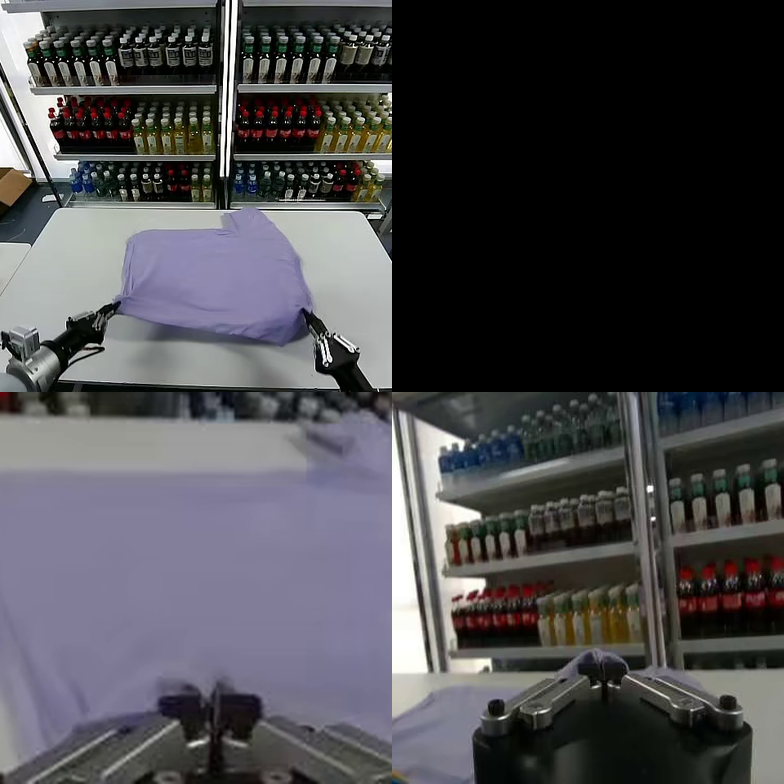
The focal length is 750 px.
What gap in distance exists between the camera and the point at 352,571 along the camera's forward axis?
51.4 cm

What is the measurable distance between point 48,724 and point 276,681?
123 millimetres

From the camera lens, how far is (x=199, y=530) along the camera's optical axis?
522 millimetres

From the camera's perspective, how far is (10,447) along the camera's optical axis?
0.577 m

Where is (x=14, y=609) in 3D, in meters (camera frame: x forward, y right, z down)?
(0.417, -0.102, 0.012)

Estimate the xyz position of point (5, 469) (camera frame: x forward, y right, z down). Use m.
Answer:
(0.543, -0.142, -0.088)

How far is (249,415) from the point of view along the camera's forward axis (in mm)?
1335

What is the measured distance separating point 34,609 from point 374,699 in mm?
192

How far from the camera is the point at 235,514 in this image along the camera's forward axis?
548 millimetres

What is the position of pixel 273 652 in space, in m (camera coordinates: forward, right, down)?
(0.425, 0.043, 0.035)

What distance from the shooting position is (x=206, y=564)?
1.609ft

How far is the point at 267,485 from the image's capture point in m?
0.597

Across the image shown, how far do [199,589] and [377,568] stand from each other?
136 mm

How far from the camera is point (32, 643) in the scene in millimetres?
396

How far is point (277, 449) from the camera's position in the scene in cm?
66.8

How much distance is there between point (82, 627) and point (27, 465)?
195mm
